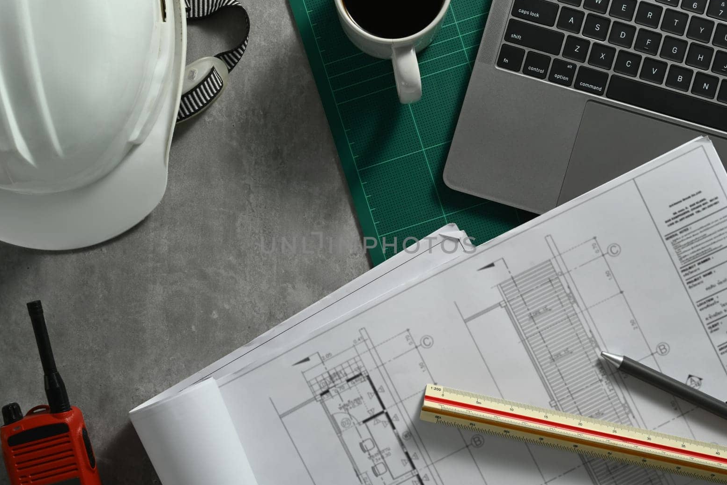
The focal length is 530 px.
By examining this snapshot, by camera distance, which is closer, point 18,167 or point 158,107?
point 18,167

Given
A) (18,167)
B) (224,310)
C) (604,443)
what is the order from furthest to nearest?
(224,310), (604,443), (18,167)

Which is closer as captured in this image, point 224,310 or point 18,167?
point 18,167

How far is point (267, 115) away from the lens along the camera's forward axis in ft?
2.05

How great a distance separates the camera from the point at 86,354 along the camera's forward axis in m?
0.63

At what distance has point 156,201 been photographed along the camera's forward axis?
60 centimetres

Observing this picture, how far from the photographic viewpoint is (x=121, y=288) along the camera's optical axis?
0.63m

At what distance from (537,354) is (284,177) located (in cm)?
34

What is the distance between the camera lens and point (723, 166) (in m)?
0.55

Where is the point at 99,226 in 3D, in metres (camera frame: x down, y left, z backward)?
(-0.02, 0.29, -0.58)

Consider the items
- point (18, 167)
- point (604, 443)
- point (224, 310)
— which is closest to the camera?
point (18, 167)

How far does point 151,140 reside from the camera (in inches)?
22.1

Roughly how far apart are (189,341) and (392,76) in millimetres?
390

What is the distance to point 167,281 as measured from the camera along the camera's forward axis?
0.63m

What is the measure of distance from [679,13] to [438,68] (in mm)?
259

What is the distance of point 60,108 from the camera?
1.37ft

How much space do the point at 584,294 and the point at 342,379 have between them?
0.27m

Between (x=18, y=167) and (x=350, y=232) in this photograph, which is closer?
(x=18, y=167)

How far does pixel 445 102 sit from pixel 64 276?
0.49 meters

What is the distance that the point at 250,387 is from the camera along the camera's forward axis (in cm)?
56

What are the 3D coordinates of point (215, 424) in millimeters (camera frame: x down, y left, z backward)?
(182, 148, -535)

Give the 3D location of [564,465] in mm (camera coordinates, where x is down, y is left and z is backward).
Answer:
(229, -207, -548)

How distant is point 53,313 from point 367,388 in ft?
1.25
